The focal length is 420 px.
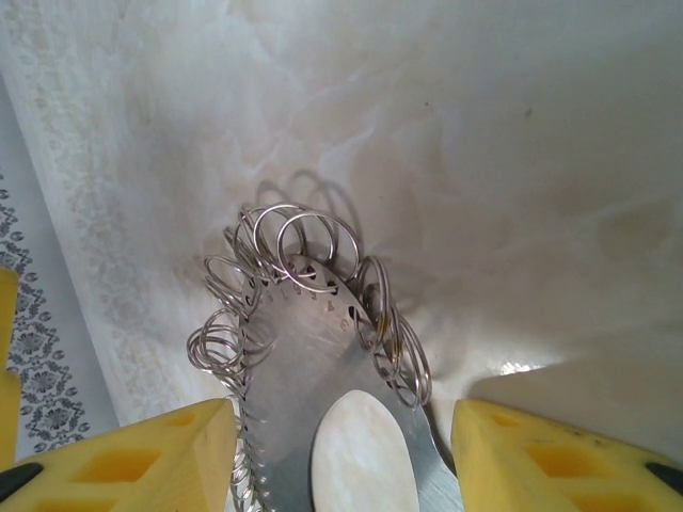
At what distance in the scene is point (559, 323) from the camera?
2.84 inches

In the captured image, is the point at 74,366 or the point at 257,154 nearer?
the point at 257,154

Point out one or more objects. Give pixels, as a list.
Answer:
- keyring [304, 341]

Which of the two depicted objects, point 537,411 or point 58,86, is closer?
point 537,411

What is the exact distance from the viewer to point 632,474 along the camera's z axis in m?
0.060

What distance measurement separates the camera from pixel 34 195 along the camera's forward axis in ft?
1.933

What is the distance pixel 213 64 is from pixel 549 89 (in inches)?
4.26

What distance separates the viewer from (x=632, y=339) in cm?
6.4

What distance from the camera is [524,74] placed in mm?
65

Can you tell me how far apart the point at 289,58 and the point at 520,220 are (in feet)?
0.232

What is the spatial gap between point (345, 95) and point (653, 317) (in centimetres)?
7.3

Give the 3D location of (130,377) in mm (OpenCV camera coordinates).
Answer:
(-216, 120, 428)

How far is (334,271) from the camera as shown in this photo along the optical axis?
11.6 centimetres

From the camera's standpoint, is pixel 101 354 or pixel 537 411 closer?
pixel 537 411

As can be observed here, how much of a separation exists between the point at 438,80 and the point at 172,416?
8.1 cm

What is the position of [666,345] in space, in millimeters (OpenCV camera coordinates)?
(47, 12, 61)

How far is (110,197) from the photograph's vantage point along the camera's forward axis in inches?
11.26

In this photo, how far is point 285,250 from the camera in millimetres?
132
